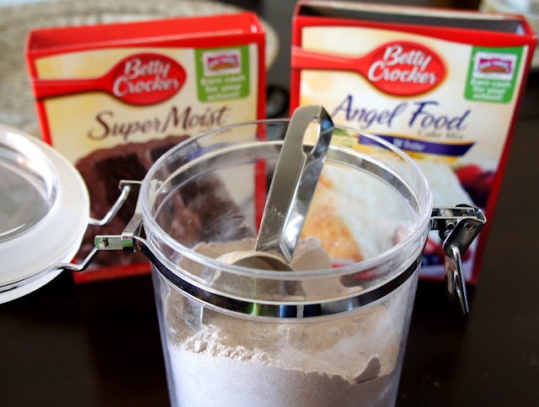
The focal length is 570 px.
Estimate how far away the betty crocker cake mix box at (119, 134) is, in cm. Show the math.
Edge pixels: (144, 21), (144, 273)
Physical span ≈ 22.7 cm
Span in the image = 273 - 21 = 252 px
Depth = focal length * physical span / span in the image = 570 * 22.7 / 252 = 51.3 cm
